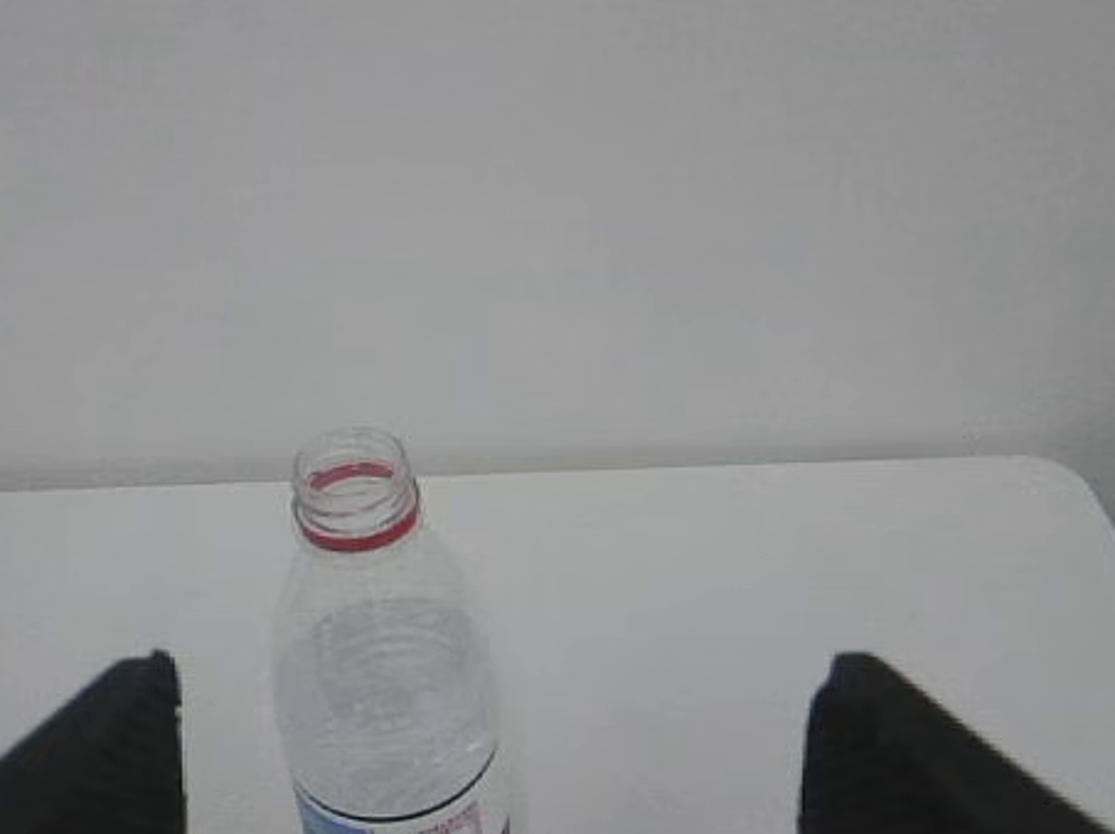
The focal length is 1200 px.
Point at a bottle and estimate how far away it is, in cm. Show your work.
Location: (382, 680)
Opposite edges: (284, 748), (495, 713)
Size in the image = √((495 - 284)² + (748 - 713)²) = 214 px
True size ≈ 5.8 cm
Distance = focal length · true size / size in the image = 1200 · 5.8 / 214 = 32.5 cm
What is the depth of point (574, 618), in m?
0.545
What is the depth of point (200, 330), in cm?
59.7
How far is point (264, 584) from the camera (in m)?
0.571
